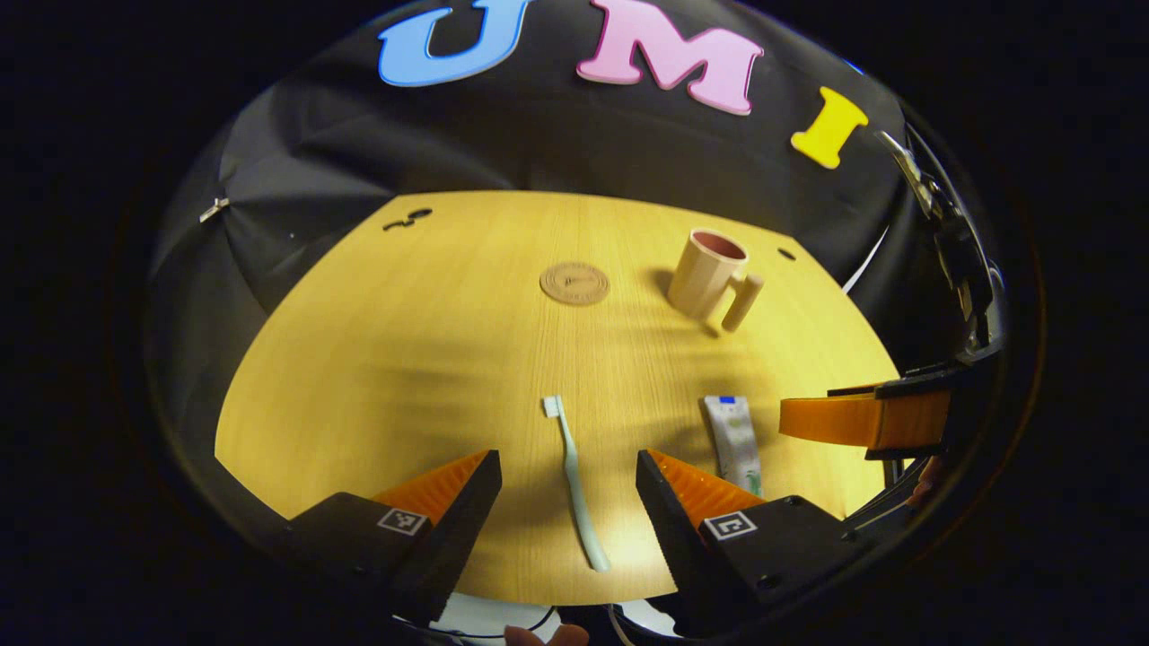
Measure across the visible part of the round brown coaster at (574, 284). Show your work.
Physical span ≈ 9.4 cm
Opposite edges: (539, 283), (609, 283)
Span in the image = 609 - 539 = 70 px
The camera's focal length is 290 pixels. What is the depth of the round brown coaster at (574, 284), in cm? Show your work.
Distance from the camera = focal length * physical span / span in the image = 290 * 9.4 / 70 = 38.9 cm
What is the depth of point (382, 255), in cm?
40.3
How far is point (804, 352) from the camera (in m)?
0.324
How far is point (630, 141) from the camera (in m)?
0.473
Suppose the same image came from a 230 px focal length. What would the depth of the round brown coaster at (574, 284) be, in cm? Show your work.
Distance from the camera = focal length * physical span / span in the image = 230 * 9.4 / 70 = 30.9 cm
